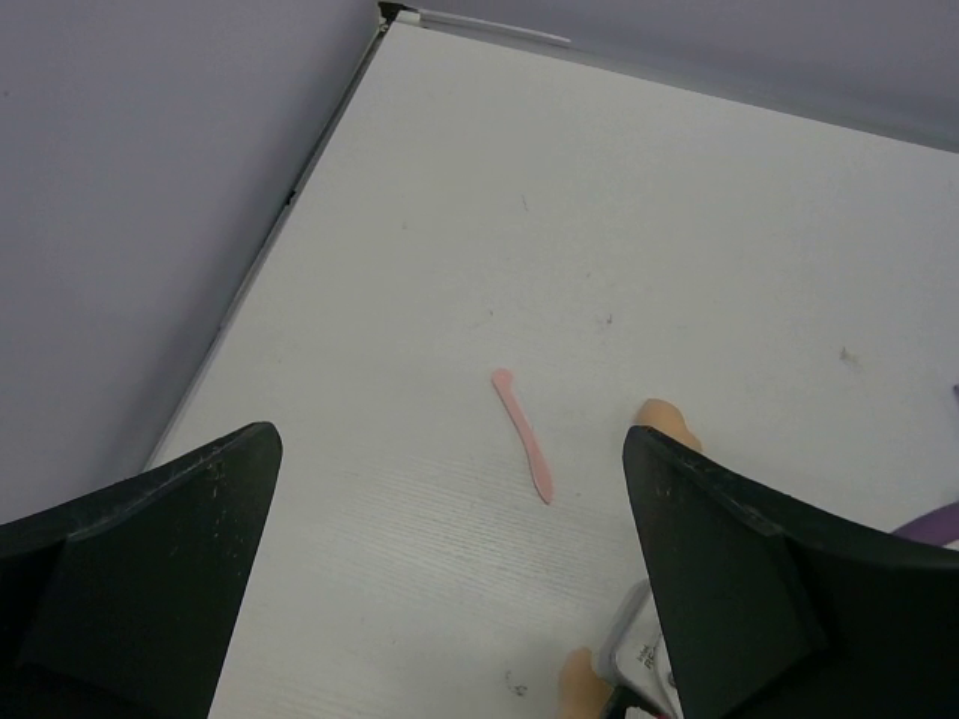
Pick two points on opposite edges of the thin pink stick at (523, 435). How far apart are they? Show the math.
True span ≈ 10.6 cm
Endpoints: (498, 369), (550, 503)
Span in the image = √((550 − 498)² + (503 − 369)²) = 144 px
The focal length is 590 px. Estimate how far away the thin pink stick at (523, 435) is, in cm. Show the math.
Depth = focal length × true span ÷ span in the image = 590 × 10.6 ÷ 144 = 43.4 cm
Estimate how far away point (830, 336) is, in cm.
46.6
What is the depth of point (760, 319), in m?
0.471
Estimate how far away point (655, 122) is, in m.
0.558
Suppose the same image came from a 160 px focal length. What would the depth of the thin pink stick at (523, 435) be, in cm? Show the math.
Depth = focal length × true span ÷ span in the image = 160 × 10.6 ÷ 144 = 11.8 cm
